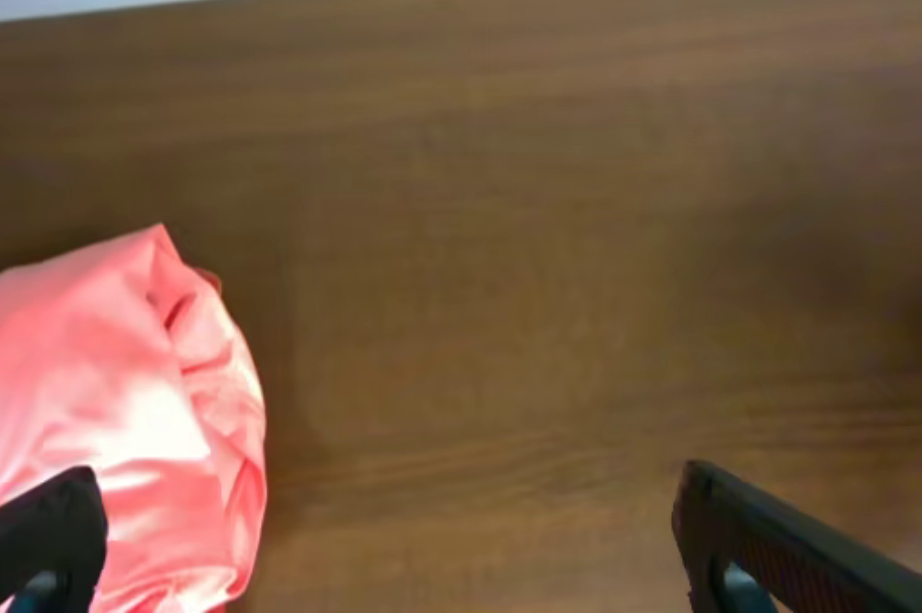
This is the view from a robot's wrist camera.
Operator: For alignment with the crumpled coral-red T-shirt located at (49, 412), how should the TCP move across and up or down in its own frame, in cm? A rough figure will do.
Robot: 16 cm to the left, then 10 cm down.
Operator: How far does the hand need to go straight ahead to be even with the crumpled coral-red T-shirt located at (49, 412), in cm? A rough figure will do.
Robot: 14 cm.
